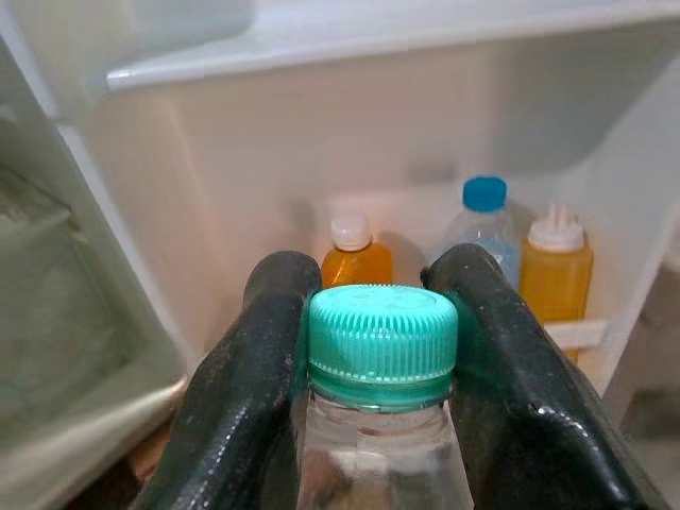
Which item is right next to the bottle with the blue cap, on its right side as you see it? A bottle of yellow-orange liquid with a white top is next to it on the right.
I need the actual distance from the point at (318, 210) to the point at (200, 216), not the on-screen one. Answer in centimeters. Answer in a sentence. It comes to 9.1 centimetres.
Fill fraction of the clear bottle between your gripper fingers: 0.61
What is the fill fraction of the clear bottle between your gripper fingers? The fill fraction of the clear bottle is 0.61.
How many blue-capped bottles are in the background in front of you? One
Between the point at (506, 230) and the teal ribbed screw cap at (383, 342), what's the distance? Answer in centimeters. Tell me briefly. Straight line: 25.9 centimetres.
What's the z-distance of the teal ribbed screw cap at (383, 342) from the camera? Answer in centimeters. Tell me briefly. Looks like 7.1 centimetres.
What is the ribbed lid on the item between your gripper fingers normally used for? Closing the bottle
